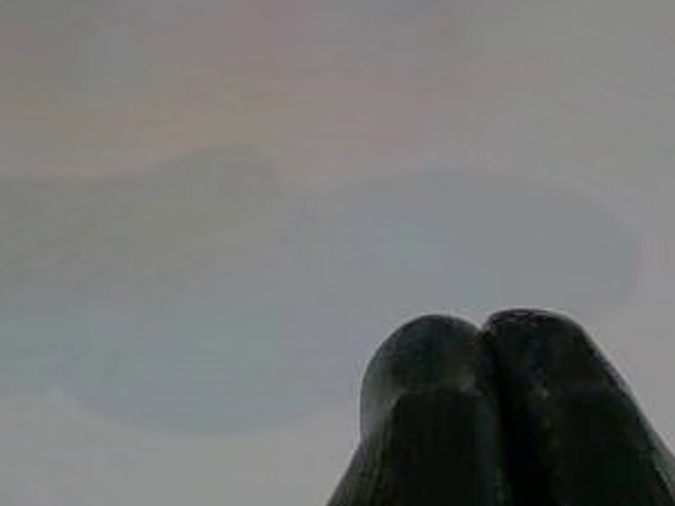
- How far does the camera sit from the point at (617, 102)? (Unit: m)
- 0.317 metres
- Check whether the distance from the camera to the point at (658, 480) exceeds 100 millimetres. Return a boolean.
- false
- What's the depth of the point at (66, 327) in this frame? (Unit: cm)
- 20.8 centimetres
